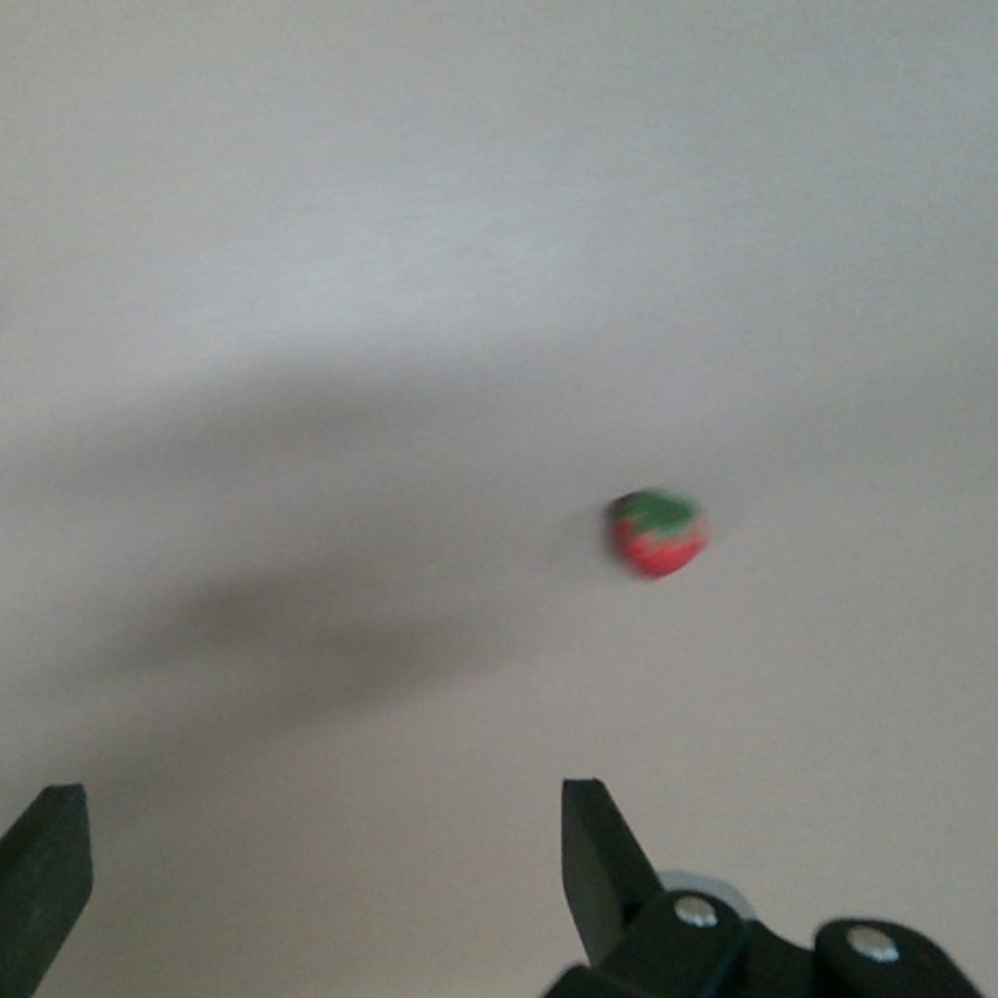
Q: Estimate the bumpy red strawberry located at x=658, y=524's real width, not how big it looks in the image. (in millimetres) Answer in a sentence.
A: In reality, the bumpy red strawberry located at x=658, y=524 is 35 mm wide.
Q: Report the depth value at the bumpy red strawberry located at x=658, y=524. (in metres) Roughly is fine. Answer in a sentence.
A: The bumpy red strawberry located at x=658, y=524 has a depth from the camera of 0.31 m.
